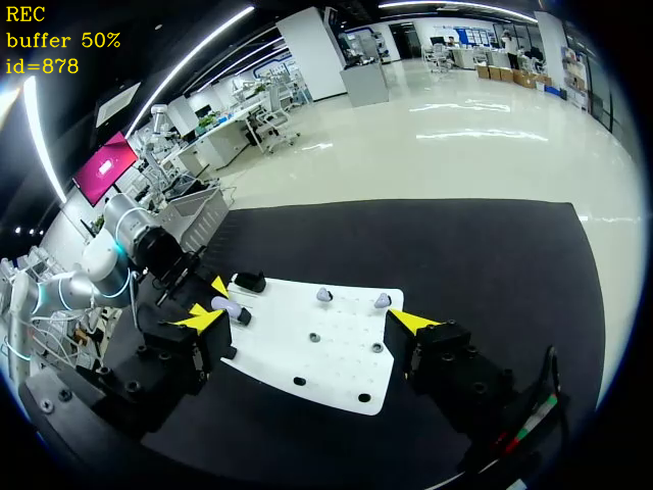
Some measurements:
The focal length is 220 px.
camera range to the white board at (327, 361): 0.23m
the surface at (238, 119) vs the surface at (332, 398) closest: the surface at (332, 398)
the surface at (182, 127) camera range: 4.69m
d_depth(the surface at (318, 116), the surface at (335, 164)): 1.45m
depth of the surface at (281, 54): 4.35m
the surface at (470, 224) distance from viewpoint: 0.28m
